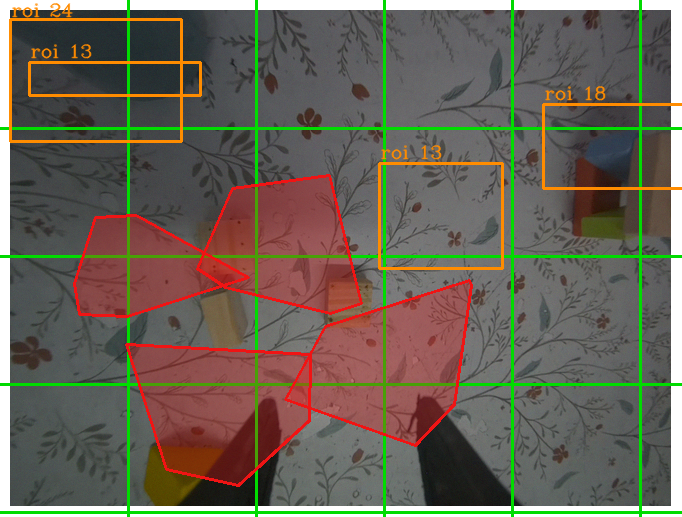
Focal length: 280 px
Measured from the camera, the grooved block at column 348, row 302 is 7 inches away.
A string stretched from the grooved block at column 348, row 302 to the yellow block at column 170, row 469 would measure 6 inches.
